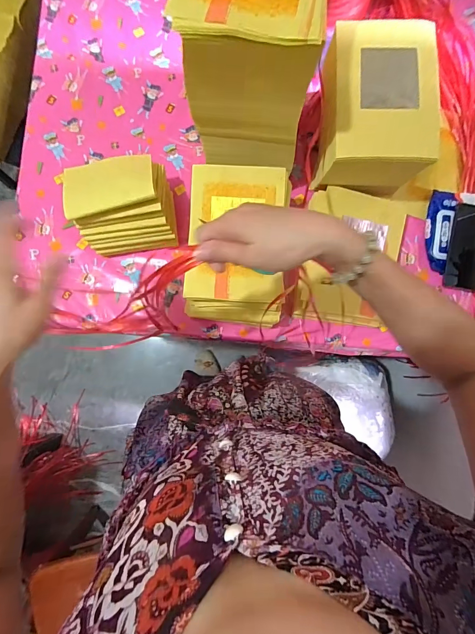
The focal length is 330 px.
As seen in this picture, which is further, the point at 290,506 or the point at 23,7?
the point at 23,7

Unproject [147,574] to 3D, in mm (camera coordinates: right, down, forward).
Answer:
(-53, 152, 195)

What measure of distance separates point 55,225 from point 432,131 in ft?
2.278

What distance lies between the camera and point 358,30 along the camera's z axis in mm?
524

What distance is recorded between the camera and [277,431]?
32.4cm

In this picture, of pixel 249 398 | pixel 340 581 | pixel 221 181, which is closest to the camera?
pixel 340 581

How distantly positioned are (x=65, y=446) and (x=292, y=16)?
147.2cm

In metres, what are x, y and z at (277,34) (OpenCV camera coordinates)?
(0.043, -0.302, 0.353)

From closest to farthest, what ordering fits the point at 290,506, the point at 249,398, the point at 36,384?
the point at 290,506
the point at 249,398
the point at 36,384

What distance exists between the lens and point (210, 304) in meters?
0.563

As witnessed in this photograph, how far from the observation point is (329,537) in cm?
19.6

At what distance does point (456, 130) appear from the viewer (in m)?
0.686

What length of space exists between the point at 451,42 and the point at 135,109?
0.700 metres

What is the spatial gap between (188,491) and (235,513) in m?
0.038

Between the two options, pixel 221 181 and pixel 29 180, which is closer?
pixel 221 181

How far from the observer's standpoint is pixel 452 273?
2.592 ft

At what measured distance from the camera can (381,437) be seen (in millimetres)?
851

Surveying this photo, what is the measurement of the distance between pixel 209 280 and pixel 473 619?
464 mm

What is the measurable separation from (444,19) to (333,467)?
0.965 m

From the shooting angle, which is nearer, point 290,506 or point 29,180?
point 290,506

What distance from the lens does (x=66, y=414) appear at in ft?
4.392

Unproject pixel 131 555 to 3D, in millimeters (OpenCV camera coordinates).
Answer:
(-66, 148, 206)

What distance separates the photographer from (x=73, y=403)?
4.421 ft
